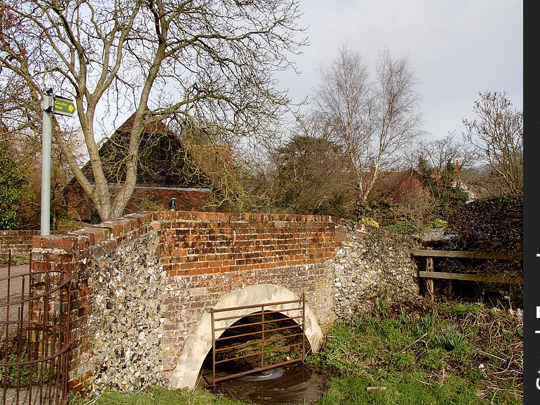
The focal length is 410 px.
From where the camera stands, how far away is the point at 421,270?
382 inches

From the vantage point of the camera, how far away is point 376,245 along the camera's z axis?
365 inches

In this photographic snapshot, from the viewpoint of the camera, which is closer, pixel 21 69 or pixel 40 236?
pixel 40 236

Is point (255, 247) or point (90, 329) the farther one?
point (255, 247)

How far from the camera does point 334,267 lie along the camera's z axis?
27.5 feet

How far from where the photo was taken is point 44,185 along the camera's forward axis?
4.51 meters

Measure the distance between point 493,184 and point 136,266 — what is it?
1541 centimetres

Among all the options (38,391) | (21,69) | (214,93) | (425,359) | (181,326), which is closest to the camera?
(38,391)

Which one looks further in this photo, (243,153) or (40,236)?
(243,153)

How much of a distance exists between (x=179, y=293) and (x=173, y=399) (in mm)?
1338

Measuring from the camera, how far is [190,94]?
11023 mm

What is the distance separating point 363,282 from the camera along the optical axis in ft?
29.2

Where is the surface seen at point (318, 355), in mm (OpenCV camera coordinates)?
(929, 2899, 7717)

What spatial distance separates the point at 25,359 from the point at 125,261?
1.33 metres

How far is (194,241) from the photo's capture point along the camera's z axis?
19.3ft

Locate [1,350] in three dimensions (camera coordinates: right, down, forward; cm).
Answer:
(-300, 166, 462)

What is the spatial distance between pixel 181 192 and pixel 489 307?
478 inches

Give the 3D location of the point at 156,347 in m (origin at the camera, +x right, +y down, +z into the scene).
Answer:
(-1.45, 1.87, 5.27)

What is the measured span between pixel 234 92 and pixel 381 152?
13303 mm

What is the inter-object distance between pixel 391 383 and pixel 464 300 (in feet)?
11.1

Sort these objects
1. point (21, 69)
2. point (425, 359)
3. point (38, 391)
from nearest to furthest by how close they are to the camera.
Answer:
point (38, 391)
point (425, 359)
point (21, 69)

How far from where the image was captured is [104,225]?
450 cm

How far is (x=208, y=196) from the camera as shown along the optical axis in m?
11.4
